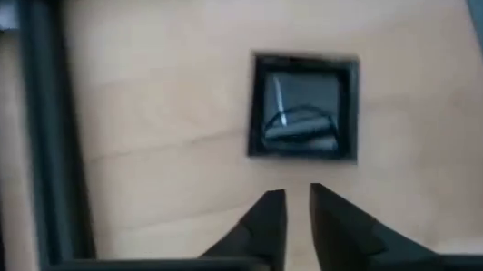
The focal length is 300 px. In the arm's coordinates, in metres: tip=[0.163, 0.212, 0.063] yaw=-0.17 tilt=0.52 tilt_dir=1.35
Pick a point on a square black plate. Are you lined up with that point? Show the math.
Square black plate: pixel (311, 81)
Going straight down, the gripper lands at: (281, 193)
Offset right in the image ≈ 0.020 m
Offset up in the image ≈ 0.067 m
Image right, in the arm's axes = (cos(yaw), sin(yaw)) = (cos(-0.17), sin(-0.17)) = (0.986, -0.169)
Image up, in the arm's axes = (-sin(yaw), cos(yaw)) = (0.169, 0.986)
Move = offset right · image right + offset up · image up = 0.020 · (0.986, -0.169) + 0.067 · (0.169, 0.986) = (0.031, 0.063) m
Target = tip + move = (0.163, 0.212) + (0.031, 0.063) = (0.194, 0.275) m
Distance to move = √(0.031² + 0.063²) = 0.070 m
Lined up (within 0.02 m)? 0.070 ≥ 0.02, so no
